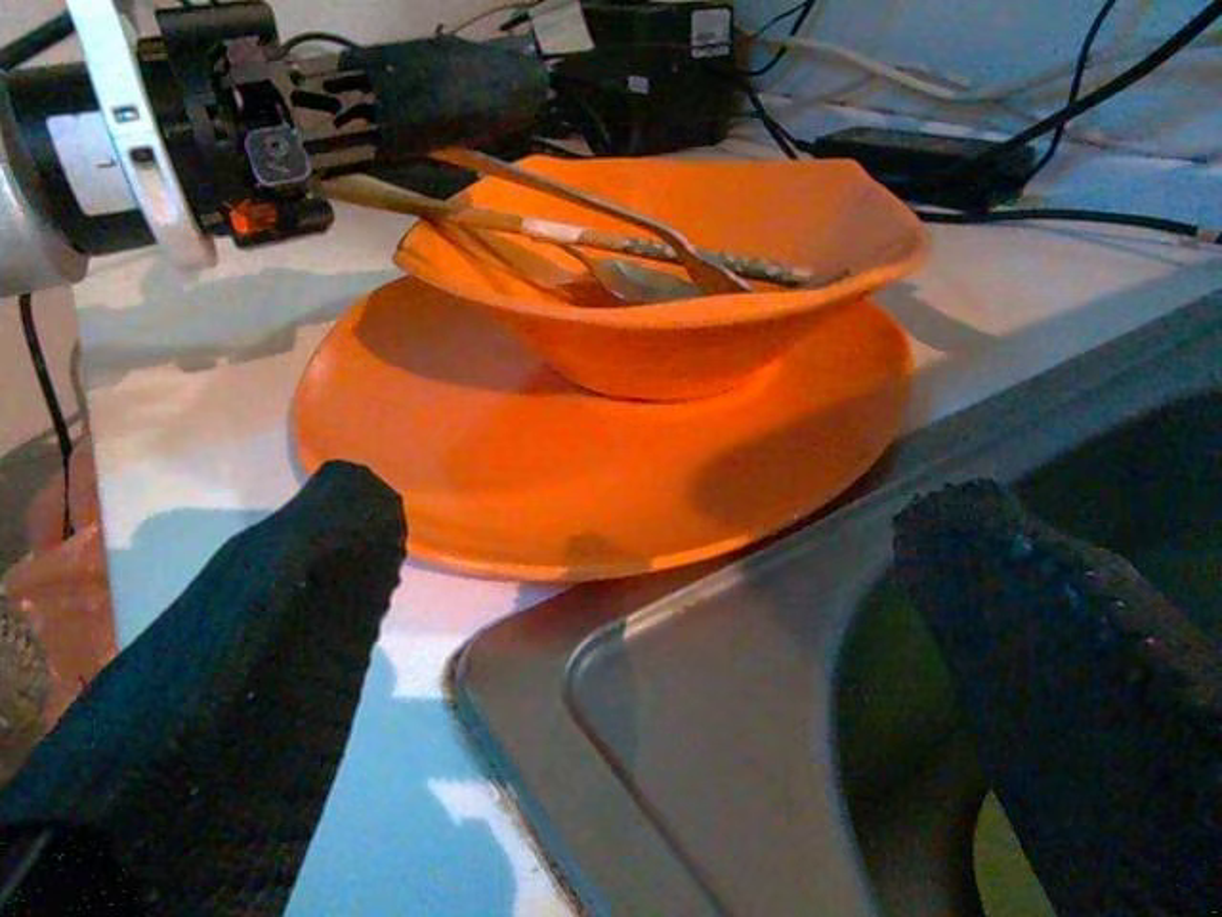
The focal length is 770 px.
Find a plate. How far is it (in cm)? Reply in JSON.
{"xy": [527, 476], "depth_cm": 24.8}
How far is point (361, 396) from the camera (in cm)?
27.7
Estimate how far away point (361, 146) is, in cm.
23.1
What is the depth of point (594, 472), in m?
0.249
